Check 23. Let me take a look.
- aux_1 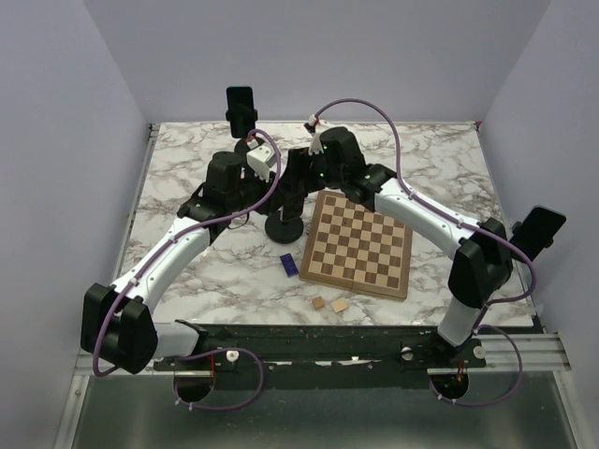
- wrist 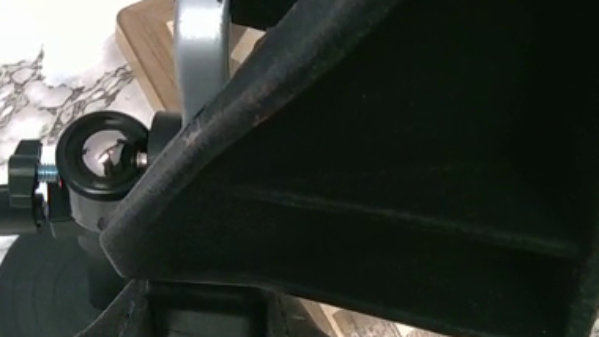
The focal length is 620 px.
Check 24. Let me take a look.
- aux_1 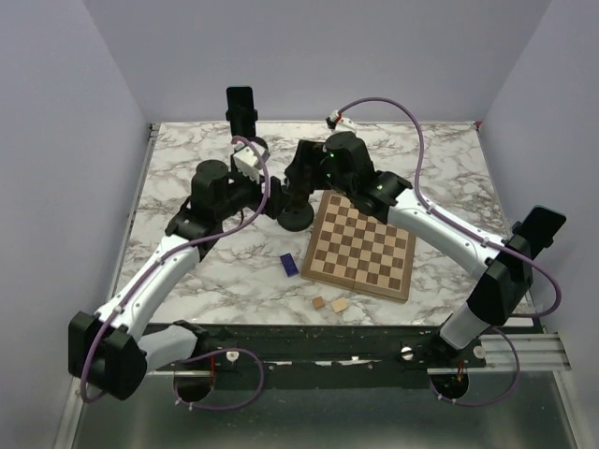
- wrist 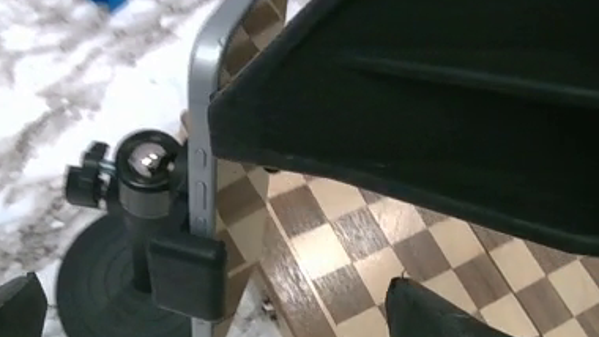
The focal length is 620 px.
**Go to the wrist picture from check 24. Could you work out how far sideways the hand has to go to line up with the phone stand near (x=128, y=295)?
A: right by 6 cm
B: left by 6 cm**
B

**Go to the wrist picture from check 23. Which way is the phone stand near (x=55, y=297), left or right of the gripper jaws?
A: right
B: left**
B

